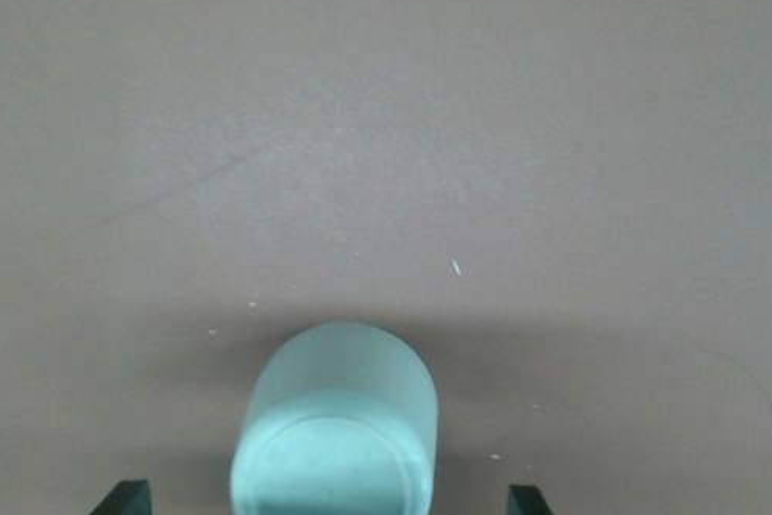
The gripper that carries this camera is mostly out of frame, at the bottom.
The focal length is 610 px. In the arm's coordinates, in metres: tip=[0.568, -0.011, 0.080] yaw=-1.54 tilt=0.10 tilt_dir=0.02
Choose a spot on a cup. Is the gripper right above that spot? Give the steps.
Cup: at (331, 479)
Going straight down, the gripper lands at: (335, 500)
Gap right in the image ~ -0.001 m
Gap up in the image ~ 0.006 m
Image right, in the arm's axes = (cos(yaw), sin(yaw)) = (cos(-1.54), sin(-1.54)) = (0.031, -1.000)
Image up, in the arm's axes = (-sin(yaw), cos(yaw)) = (1.000, 0.031)
Move = gap right * image right + gap up * image up = -0.001 * (0.031, -1.000) + 0.006 * (1.000, 0.031) = (0.006, 0.001) m
Target = tip + move = (0.568, -0.011) + (0.006, 0.001) = (0.574, -0.010) m
Length of the move = sqrt(0.006**2 + 0.001**2) = 0.006 m
Lined up (within 0.02 m)? 0.006 < 0.02, so yes
